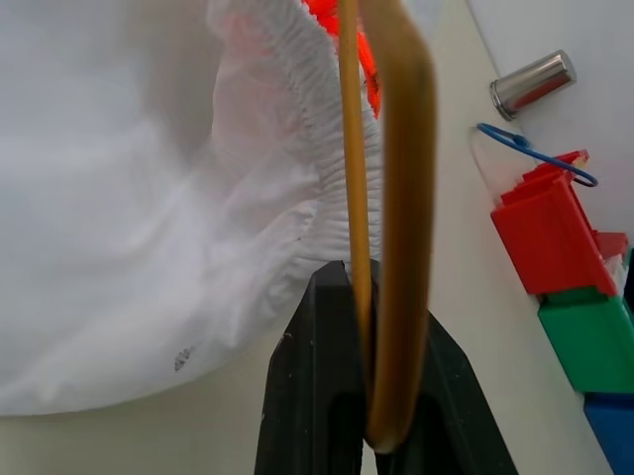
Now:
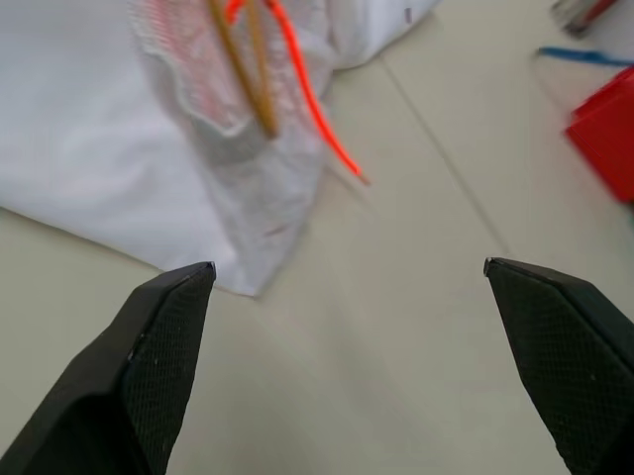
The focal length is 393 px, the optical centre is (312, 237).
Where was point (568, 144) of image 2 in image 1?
[494, 227]
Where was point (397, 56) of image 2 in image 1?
hidden
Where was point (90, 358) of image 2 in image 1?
on the gripper
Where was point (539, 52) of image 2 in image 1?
[477, 127]
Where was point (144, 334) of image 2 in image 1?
on the gripper
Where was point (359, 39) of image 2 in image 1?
hidden
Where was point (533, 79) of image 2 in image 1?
[470, 155]
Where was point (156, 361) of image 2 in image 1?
on the gripper
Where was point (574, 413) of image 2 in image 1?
on the gripper
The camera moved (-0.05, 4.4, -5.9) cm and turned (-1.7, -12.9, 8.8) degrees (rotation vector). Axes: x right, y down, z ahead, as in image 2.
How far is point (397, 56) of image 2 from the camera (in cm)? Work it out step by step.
Same point in image 1: hidden, so can't triangulate
Depth by eye ~ 35.4 cm
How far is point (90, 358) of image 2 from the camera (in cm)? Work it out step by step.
Same point in image 1: it moves with the camera, so can't triangulate
Depth by eye ~ 6.1 cm
